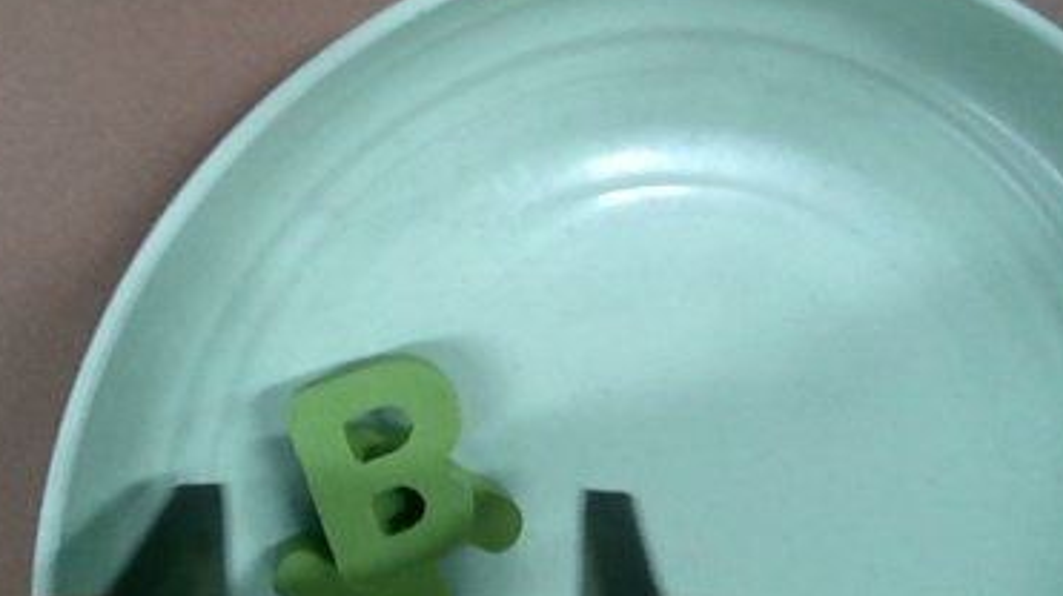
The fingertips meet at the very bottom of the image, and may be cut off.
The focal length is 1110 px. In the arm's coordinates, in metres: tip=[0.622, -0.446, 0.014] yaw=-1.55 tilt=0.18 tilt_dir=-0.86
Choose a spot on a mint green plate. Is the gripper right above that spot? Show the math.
Mint green plate: pixel (777, 233)
Where the gripper would land: (399, 574)
Offset right in the picture ≈ 0.066 m
Offset up in the picture ≈ 0.049 m
Picture right, in the arm's axes = (cos(yaw), sin(yaw)) = (cos(-1.55), sin(-1.55)) = (0.021, -1.000)
Picture up, in the arm's axes = (-sin(yaw), cos(yaw)) = (1.000, 0.021)
Move = offset right · picture right + offset up · picture up = 0.066 · (0.021, -1.000) + 0.049 · (1.000, 0.021) = (0.050, -0.065) m
Target = tip + move = (0.622, -0.446) + (0.050, -0.065) = (0.672, -0.511) m
Length of the move = √(0.050² + (-0.065)²) = 0.082 m
Lined up (within 0.02 m)? 0.082 ≥ 0.02, so no
